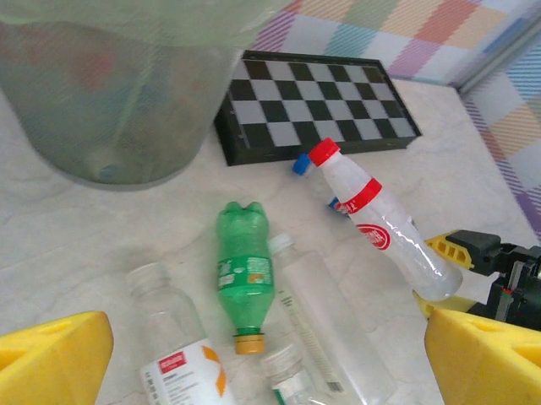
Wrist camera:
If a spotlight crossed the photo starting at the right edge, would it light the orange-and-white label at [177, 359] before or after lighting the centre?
After.

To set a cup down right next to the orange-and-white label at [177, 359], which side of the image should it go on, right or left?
Left.

